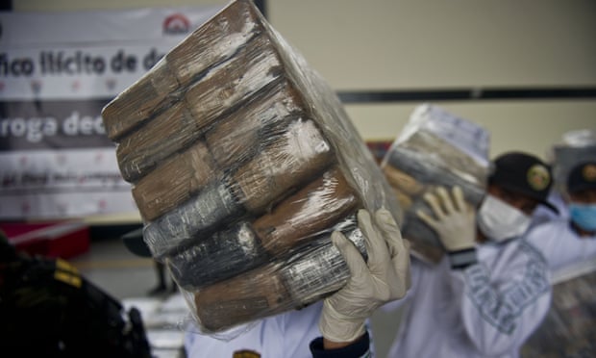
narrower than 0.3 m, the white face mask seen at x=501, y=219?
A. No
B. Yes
B
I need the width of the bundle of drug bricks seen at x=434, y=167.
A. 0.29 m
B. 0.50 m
A
